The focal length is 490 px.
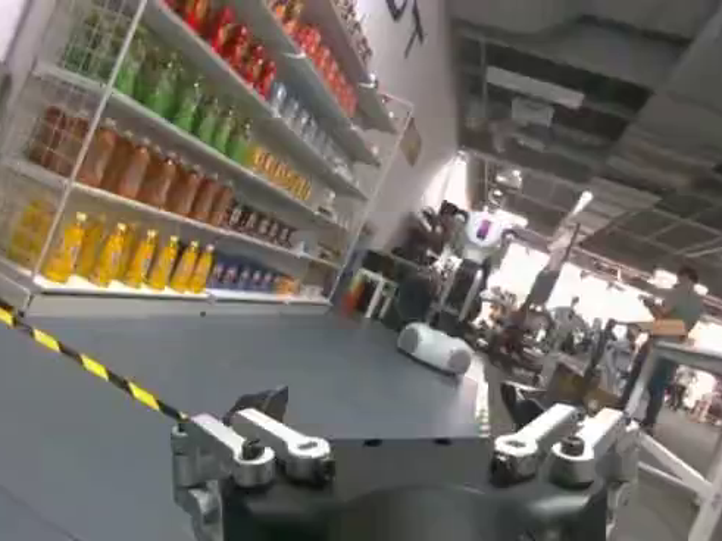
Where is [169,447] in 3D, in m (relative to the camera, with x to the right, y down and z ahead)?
(-0.431, 0.399, 1.099)

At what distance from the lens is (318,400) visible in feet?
6.322

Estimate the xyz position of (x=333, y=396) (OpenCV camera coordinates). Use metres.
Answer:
(-0.118, 0.535, 2.069)

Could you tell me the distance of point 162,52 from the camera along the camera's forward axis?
165.5cm

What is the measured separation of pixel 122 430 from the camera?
109.9 centimetres

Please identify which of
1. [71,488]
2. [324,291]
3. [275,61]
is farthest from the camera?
[324,291]

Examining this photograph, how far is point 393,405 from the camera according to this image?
2340mm

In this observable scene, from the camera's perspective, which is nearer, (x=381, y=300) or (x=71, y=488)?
(x=71, y=488)

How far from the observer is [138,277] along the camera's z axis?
6.071 ft

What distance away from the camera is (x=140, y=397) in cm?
129.1

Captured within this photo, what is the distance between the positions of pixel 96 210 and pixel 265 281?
1566mm

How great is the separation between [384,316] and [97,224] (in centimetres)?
391.6

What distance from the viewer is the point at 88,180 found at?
4.961ft

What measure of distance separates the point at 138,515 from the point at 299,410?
905 mm

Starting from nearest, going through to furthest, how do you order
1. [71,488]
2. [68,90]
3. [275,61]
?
[71,488]
[68,90]
[275,61]

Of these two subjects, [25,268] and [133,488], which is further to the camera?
[25,268]

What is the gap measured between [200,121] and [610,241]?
6.105 meters

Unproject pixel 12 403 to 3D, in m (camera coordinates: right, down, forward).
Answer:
(-0.722, 0.276, 1.016)

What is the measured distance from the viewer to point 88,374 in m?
1.297

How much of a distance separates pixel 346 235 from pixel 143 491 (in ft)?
11.427

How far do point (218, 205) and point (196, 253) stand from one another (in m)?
0.233

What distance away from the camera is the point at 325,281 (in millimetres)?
4368

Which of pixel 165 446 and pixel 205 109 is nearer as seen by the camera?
pixel 165 446
